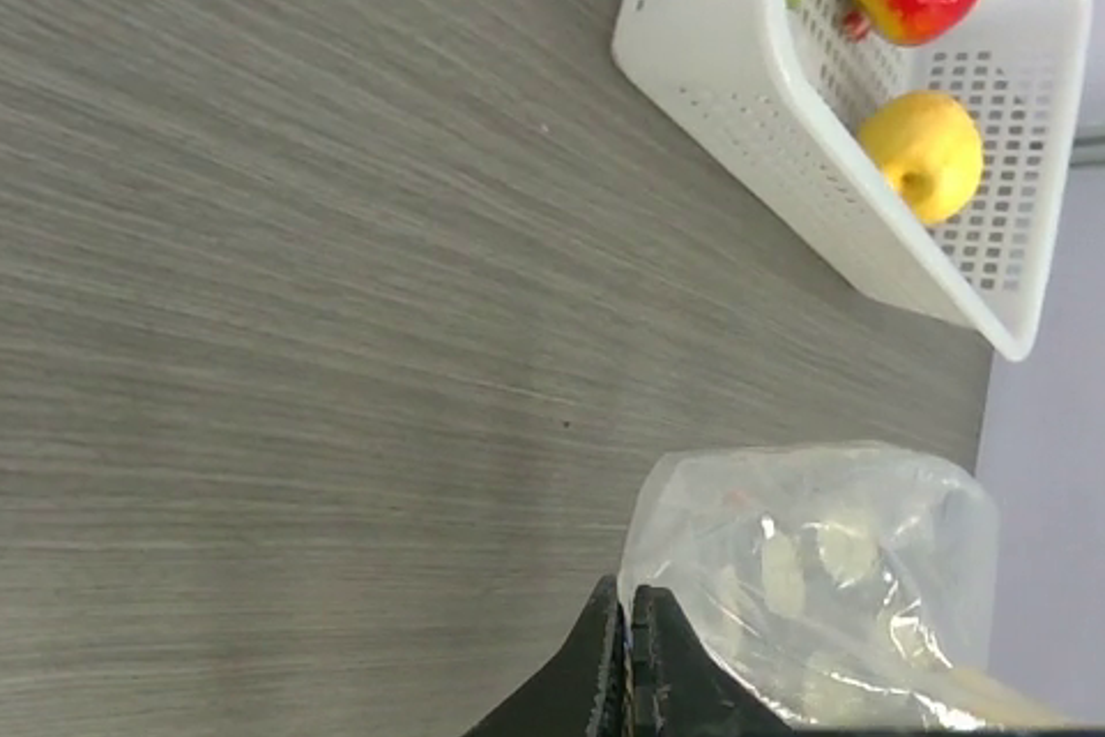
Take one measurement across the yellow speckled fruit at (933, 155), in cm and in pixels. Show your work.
True span ≈ 7.0 cm
Opposite edges: (893, 101), (968, 201)
Span in the image = √((968 − 893)² + (201 − 101)²) = 125 px
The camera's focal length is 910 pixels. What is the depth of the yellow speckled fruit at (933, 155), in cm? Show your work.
Distance from the camera = focal length × true span / span in the image = 910 × 7.0 / 125 = 51.0 cm
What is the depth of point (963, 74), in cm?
58.7
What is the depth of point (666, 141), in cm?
41.7
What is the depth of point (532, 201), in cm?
35.7
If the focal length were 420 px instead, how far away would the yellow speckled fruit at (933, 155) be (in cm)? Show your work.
Distance from the camera = focal length × true span / span in the image = 420 × 7.0 / 125 = 23.5 cm
